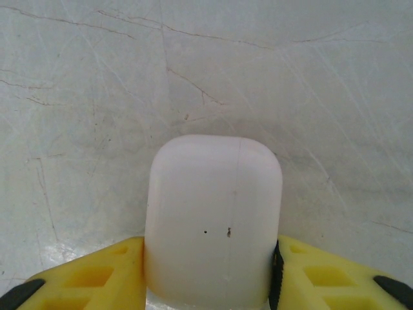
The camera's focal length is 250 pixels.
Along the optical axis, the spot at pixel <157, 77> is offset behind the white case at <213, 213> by 2.4cm.
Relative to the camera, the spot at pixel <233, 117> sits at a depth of 9.8cm.
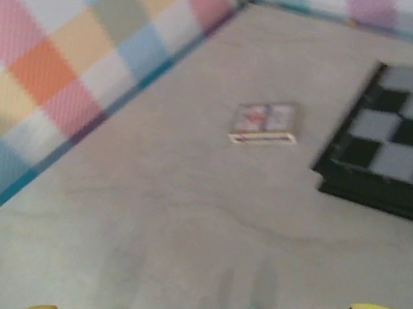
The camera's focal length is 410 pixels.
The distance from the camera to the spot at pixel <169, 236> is 51.0cm.
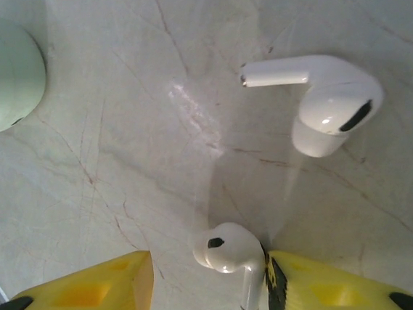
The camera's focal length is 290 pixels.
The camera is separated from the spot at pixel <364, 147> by 7.2cm.
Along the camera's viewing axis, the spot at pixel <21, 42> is 10.7cm out.
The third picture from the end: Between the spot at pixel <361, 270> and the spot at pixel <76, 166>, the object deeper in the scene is the spot at pixel <76, 166>.
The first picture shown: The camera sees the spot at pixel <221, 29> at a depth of 9.9cm.
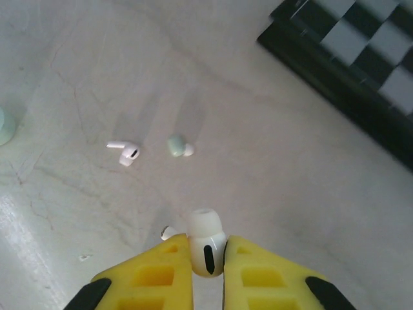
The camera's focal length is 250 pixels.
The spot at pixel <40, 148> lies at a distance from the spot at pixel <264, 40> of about 26.7cm.
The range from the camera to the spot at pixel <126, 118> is 25.6cm.
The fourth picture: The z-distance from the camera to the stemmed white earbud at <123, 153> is 23.8cm.
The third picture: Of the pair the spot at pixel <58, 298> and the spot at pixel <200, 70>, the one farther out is the spot at pixel <200, 70>.
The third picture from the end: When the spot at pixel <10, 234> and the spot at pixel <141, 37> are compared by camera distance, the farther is the spot at pixel <141, 37>.
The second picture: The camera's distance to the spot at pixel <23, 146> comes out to 73.3cm.
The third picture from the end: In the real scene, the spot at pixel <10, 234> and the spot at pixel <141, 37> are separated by 42.8cm, point to point.
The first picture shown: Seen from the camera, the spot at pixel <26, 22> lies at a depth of 11.0cm.
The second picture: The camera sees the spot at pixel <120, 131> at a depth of 70.7cm.
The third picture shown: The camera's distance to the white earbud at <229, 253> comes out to 8.4cm.
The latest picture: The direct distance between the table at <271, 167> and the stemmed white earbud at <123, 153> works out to 15.0cm.
